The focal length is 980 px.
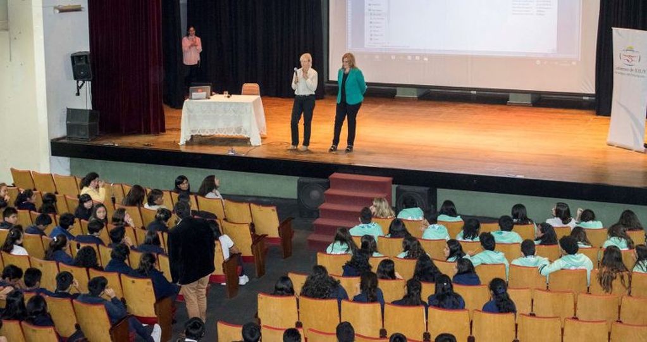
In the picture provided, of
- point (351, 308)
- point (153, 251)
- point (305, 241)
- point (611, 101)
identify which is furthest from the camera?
point (611, 101)

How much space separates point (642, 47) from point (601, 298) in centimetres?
559

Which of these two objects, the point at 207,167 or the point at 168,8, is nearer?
the point at 207,167

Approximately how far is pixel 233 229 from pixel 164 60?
26.4 ft

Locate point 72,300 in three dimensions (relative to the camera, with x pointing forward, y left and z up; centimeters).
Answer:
(773, 198, -102)

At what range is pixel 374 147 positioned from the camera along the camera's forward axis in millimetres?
13195

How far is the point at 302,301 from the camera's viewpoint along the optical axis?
306 inches

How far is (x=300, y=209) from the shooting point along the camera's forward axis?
12391 mm

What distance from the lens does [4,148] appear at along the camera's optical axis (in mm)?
13914

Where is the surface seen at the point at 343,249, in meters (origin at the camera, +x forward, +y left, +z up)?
(9.04, -0.19, -0.72)

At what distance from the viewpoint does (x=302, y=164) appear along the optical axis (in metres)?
12.4

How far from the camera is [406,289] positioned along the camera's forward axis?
25.4 ft

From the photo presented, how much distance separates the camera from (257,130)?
43.9 feet

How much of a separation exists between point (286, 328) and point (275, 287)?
34 cm

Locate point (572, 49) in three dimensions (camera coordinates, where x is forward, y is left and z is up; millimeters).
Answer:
(15438, -3925, 1913)

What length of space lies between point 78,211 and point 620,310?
18.6 feet

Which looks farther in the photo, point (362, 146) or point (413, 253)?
point (362, 146)

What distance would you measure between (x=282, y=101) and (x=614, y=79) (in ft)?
20.6

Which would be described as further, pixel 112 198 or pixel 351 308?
pixel 112 198

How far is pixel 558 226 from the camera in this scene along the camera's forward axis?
997cm

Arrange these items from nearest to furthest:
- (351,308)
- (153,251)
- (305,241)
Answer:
(351,308), (153,251), (305,241)

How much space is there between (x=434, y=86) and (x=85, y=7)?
19.3ft

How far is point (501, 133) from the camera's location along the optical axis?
14.1m
